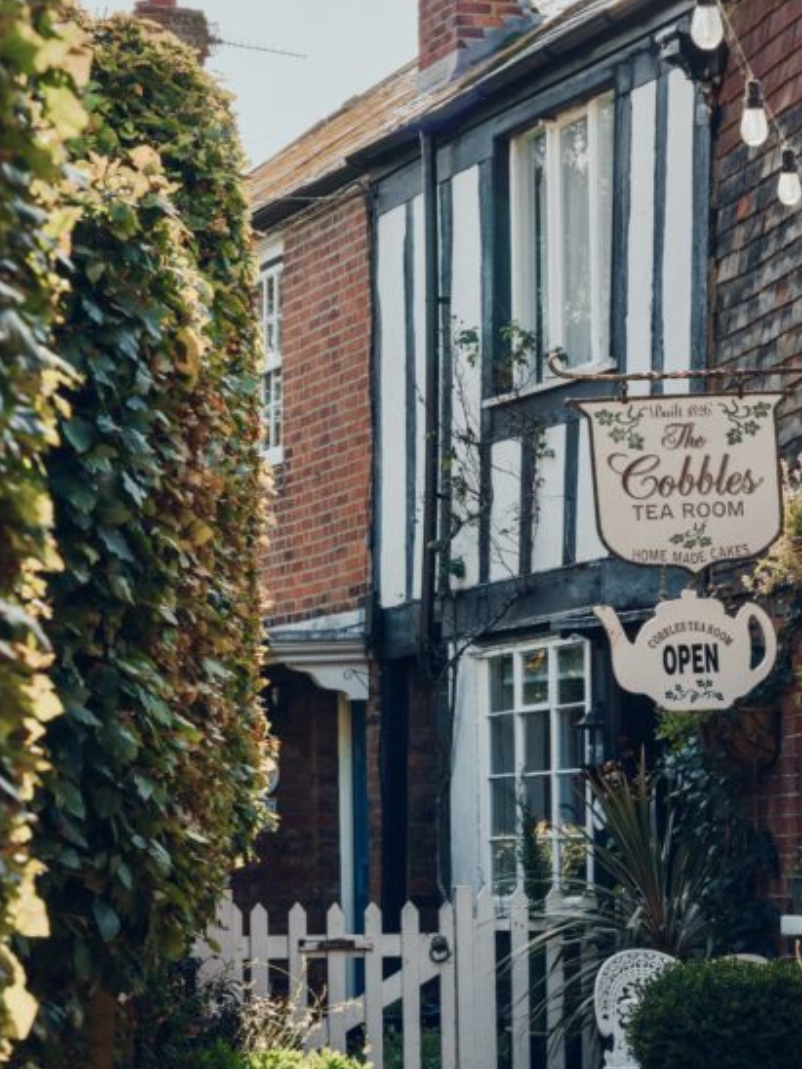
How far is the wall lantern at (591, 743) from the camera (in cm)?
1277.3
